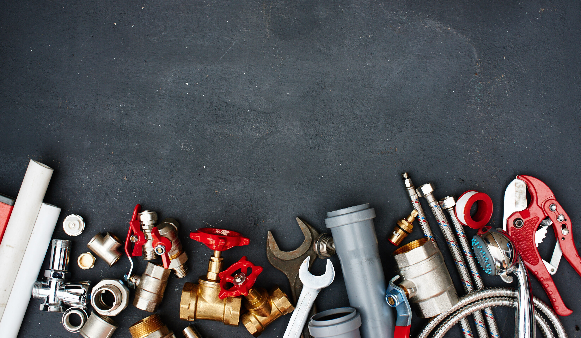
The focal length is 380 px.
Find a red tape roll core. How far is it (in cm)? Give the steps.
Position in the image: (468, 205)
Opposite edges: (463, 193), (484, 225)
Size in the image = sqrt((484 - 463)^2 + (225 - 193)^2) = 38 px
True size: about 5.0 cm
Distance = focal length * true size / size in the image = 380 * 5.0 / 38 = 50.0 cm
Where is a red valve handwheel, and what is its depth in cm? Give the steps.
Position in the image: (219, 238)
Opposite edges: (189, 234), (250, 242)
Size in the image = sqrt((250 - 189)^2 + (242 - 234)^2) = 62 px
True size: about 7.3 cm
Distance = focal length * true size / size in the image = 380 * 7.3 / 62 = 44.7 cm
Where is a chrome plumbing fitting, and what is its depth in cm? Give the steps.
Position in the image: (59, 283)
Opposite edges: (58, 239), (61, 312)
Size in the image = sqrt((61 - 58)^2 + (312 - 239)^2) = 73 px
True size: about 9.5 cm
Distance = focal length * true size / size in the image = 380 * 9.5 / 73 = 49.5 cm
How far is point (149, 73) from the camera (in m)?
0.518
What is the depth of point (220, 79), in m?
0.515
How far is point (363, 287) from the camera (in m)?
0.460
